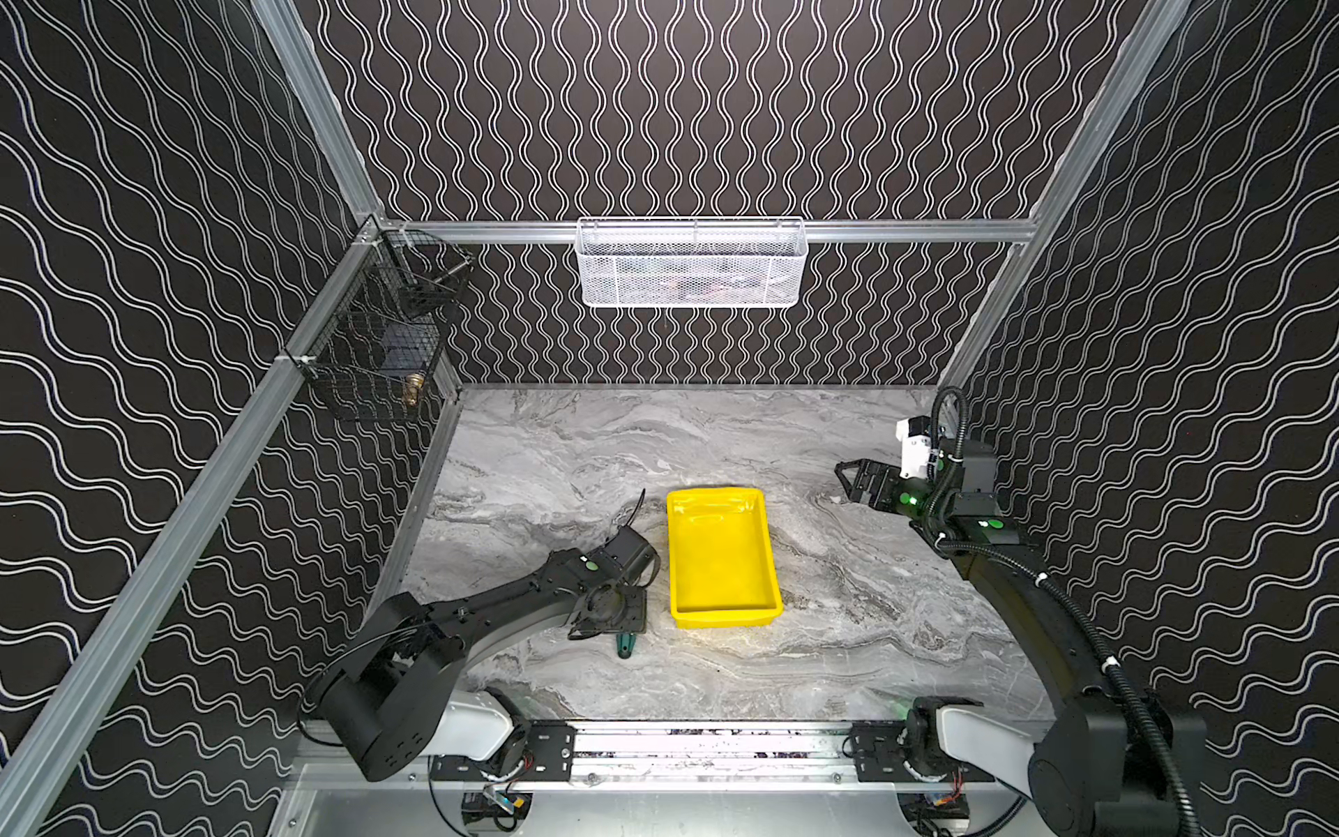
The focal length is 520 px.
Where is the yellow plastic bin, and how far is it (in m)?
(722, 561), 0.935 m
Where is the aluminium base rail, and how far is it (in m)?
(604, 755), 0.768 m
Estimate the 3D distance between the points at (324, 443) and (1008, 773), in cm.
99.5
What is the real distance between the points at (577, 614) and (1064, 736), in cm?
47.0
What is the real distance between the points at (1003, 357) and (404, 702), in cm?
117.1
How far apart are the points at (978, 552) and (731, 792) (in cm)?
47.8
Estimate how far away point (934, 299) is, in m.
1.07
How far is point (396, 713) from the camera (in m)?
0.42
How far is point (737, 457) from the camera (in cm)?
110.3
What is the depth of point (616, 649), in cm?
84.4
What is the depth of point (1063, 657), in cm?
45.8
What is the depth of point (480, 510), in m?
1.02
